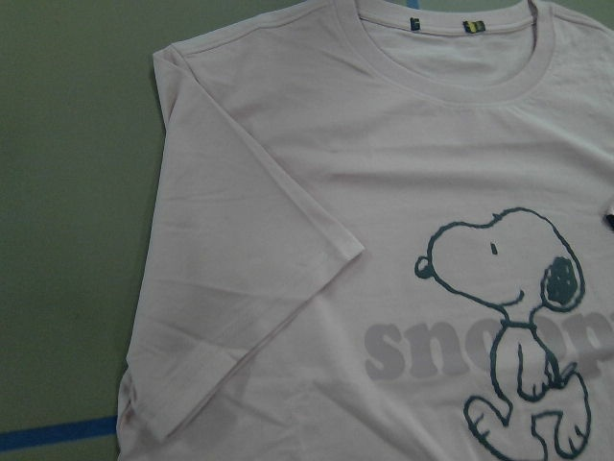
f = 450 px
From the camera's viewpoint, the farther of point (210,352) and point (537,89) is point (537,89).
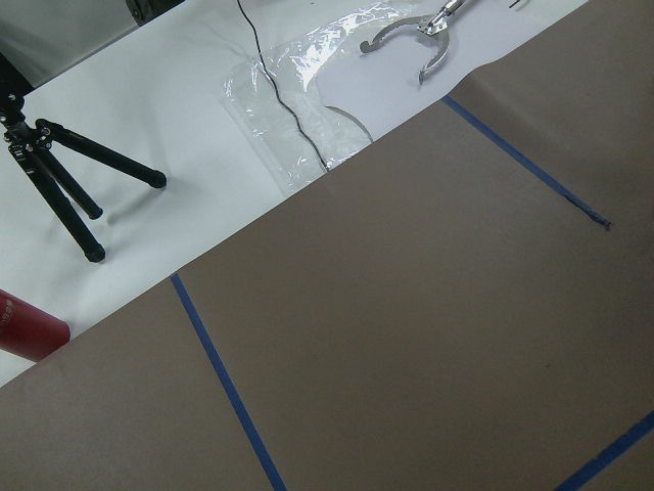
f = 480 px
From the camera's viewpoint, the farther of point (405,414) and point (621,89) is point (621,89).
